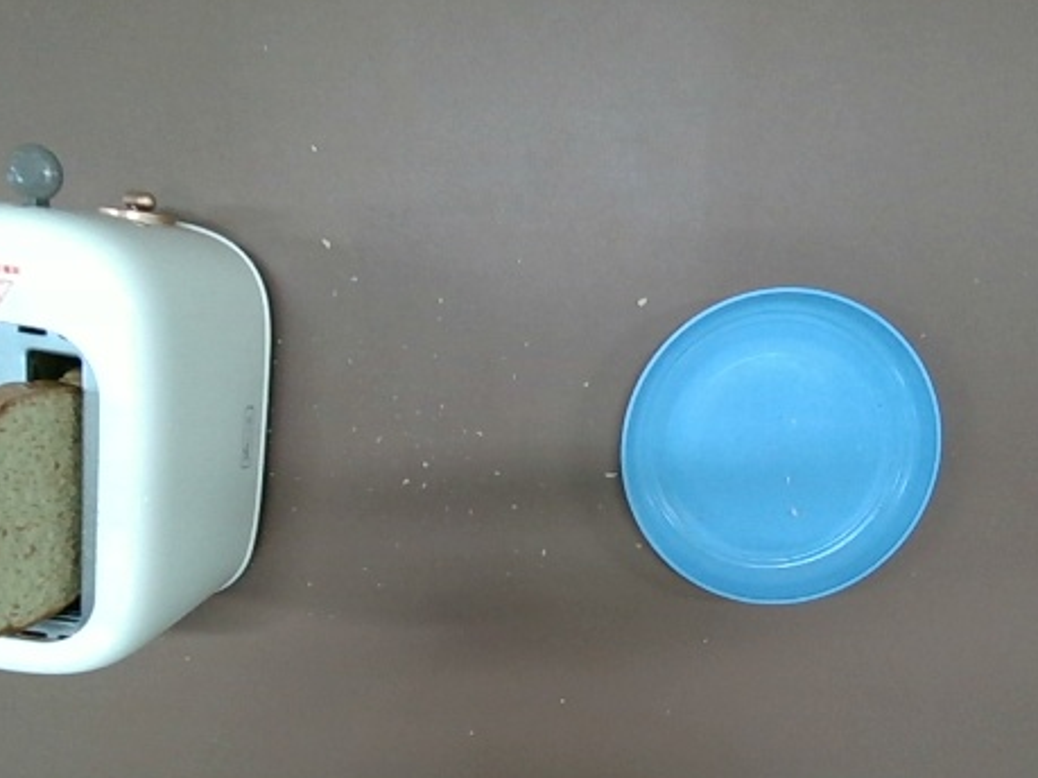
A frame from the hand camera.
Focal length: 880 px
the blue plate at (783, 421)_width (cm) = 19.8
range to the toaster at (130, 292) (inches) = 15.3
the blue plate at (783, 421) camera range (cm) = 55.6
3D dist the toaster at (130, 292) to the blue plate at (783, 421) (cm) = 37.2
